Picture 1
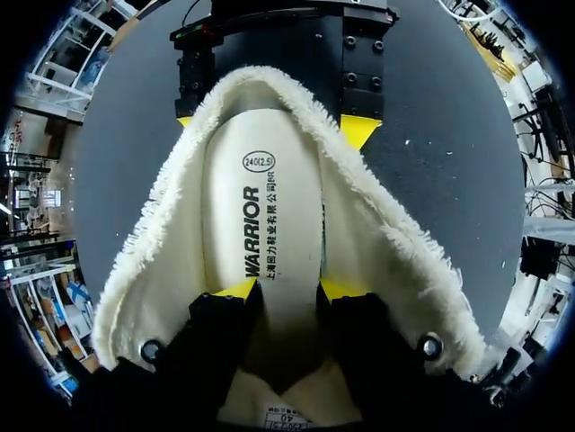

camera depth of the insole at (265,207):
10.0 cm
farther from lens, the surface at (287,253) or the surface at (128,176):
the surface at (128,176)
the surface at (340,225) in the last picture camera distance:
8.6 cm
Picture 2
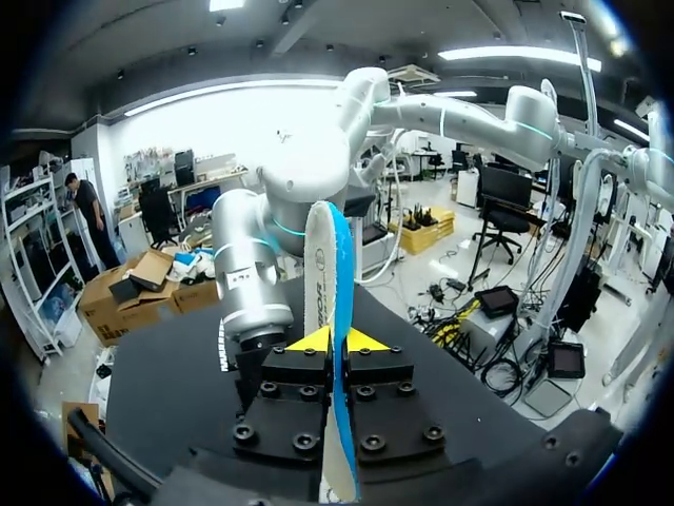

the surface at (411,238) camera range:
210.1 cm
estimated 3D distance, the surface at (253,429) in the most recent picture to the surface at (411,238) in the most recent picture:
218.5 cm
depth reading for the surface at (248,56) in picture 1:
11.7 cm
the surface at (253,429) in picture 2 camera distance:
4.6 cm
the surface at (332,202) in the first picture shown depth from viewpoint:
8.6 cm
